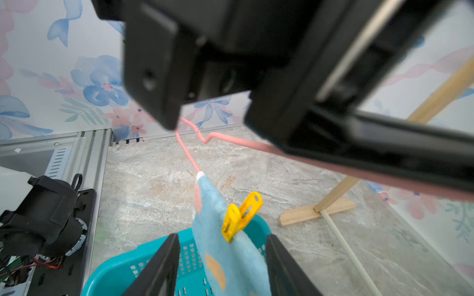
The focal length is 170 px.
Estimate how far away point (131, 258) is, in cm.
23.0
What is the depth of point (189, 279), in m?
0.07
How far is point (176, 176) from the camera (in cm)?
44.6
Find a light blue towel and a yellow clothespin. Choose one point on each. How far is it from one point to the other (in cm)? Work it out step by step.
Light blue towel: at (231, 261), depth ≈ 15.1 cm
Yellow clothespin: at (242, 216), depth ≈ 13.6 cm
Difference in the image plane ≈ 4.5 cm
Depth difference = 15.1 − 13.6 = 1.5 cm
Total distance = √(difference in the image plane² + depth difference²) = √(4.5² + 1.5²) = 4.7 cm
